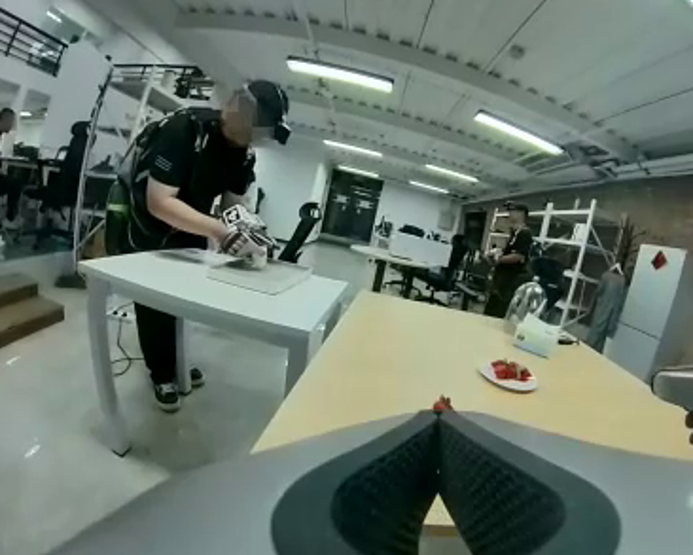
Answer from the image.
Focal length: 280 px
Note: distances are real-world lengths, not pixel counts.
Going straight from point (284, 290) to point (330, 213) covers 4.558 meters.
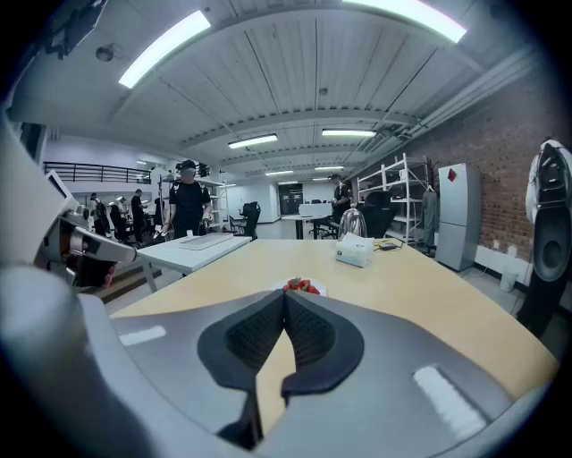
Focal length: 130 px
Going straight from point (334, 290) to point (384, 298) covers 0.136 meters.
